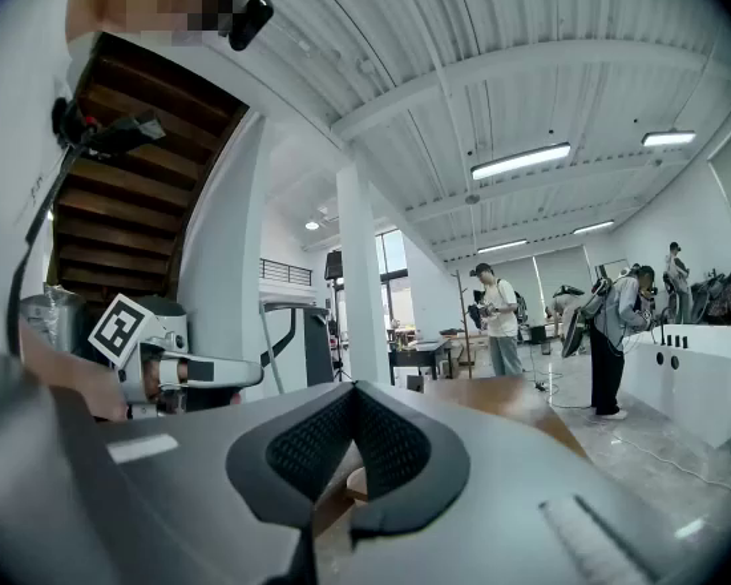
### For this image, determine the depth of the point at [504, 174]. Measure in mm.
Close to 2135 mm.

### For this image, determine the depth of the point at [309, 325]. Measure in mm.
Close to 1495 mm.

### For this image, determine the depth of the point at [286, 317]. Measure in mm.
Close to 1366 mm.

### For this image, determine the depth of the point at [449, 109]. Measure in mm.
Close to 1170 mm.

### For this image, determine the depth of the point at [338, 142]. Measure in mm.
Close to 1462 mm.

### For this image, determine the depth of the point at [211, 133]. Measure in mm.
Close to 1066 mm.

